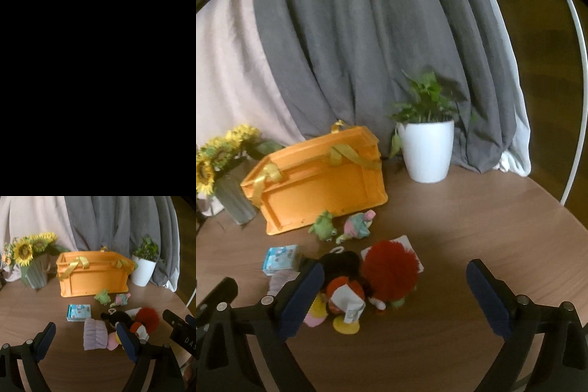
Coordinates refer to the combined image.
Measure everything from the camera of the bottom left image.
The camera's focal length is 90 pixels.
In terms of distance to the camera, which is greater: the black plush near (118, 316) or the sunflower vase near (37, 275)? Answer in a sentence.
For the black plush near (118, 316) versus the sunflower vase near (37, 275), the deeper object is the sunflower vase.

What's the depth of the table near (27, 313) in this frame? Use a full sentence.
The distance from the camera to the table near (27, 313) comes out to 0.293 m.

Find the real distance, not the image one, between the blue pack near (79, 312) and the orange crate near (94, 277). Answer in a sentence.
Measured in 3D, the distance from the blue pack near (79, 312) to the orange crate near (94, 277) is 0.142 m.

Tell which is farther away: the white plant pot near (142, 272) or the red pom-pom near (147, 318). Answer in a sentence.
From the camera's viewpoint, the farther of the white plant pot near (142, 272) and the red pom-pom near (147, 318) is the white plant pot.

